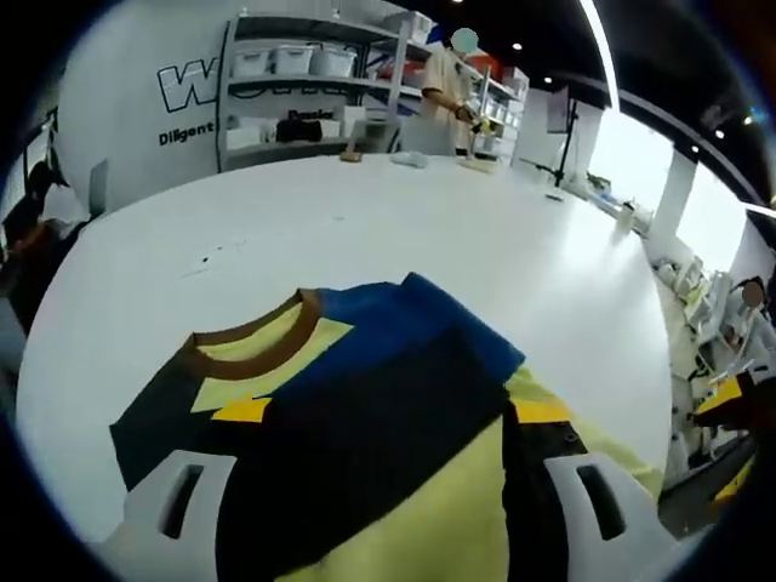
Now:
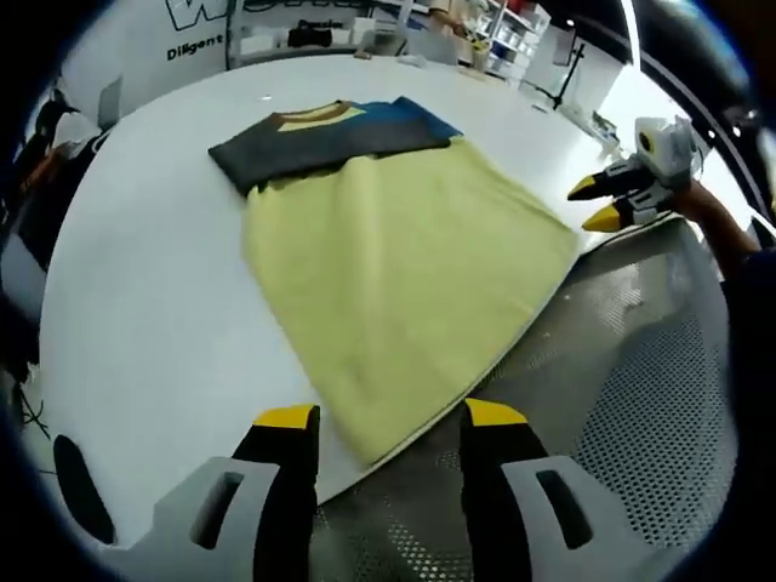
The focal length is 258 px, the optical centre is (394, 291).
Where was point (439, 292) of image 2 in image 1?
out of view
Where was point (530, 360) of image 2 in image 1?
out of view
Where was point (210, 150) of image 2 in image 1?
[113, 429]
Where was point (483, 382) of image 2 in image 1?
out of view
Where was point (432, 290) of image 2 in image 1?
out of view
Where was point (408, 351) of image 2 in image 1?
out of view
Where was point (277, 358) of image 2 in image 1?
out of view
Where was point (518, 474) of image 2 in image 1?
on the gripper
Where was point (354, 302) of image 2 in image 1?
out of view
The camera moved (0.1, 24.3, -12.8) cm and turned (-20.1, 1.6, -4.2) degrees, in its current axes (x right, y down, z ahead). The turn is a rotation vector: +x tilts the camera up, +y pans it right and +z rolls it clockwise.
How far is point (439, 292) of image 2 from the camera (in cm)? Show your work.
In image 1: out of view, so can't triangulate
Estimated depth ≈ 19.5 cm
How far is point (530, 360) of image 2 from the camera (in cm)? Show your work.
In image 1: out of view, so can't triangulate
Estimated depth ≈ 18.5 cm
